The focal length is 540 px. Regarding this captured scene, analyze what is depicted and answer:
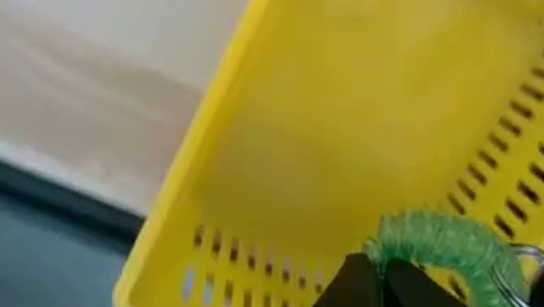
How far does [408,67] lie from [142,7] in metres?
0.09

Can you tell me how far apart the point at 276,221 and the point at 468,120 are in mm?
80

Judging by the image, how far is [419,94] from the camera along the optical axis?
0.625 ft

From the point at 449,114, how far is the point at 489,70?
0.02 meters

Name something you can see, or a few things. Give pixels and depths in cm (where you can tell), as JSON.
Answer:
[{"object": "yellow basket", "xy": [459, 114], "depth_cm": 19.3}, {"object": "green rubber band", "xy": [444, 257]}]

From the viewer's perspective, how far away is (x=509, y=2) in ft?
0.59

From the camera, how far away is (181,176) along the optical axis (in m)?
0.14

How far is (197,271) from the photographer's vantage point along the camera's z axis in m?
0.18

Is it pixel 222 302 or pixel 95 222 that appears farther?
pixel 95 222

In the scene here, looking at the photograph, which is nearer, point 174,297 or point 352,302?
point 352,302

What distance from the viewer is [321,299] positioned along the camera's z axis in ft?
0.27

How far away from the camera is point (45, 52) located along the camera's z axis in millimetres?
181

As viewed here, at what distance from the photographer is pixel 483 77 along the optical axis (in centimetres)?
18.8

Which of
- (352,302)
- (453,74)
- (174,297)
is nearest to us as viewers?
(352,302)

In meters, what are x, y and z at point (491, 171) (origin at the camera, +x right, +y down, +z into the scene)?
(0.077, 0.006, 0.185)

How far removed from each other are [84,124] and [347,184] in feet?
0.31

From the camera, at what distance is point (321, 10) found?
0.18 metres

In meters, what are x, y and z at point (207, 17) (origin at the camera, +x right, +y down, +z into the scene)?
(-0.020, -0.043, 0.179)
